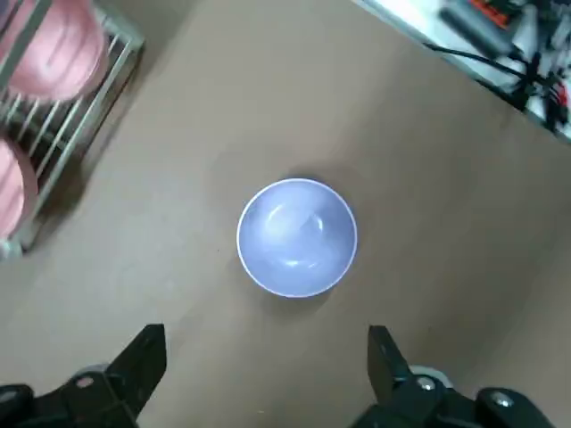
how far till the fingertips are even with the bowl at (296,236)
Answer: about 28.8 cm
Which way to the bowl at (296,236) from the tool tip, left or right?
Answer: right
